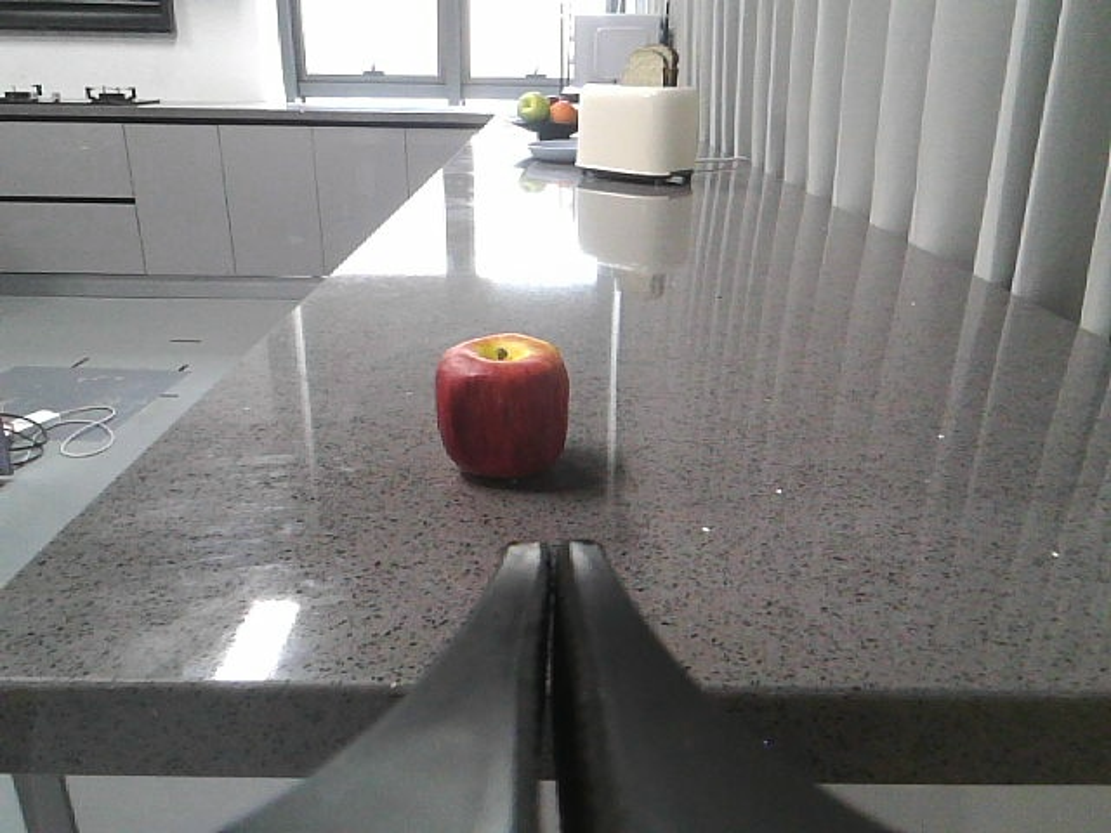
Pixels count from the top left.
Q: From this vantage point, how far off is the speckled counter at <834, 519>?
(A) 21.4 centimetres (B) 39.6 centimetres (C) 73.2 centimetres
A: B
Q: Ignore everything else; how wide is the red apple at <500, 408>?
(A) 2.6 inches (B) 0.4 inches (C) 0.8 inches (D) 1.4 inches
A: A
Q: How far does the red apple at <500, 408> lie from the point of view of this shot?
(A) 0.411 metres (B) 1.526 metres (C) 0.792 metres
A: A
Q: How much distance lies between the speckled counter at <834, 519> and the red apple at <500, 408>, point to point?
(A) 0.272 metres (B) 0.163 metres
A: B
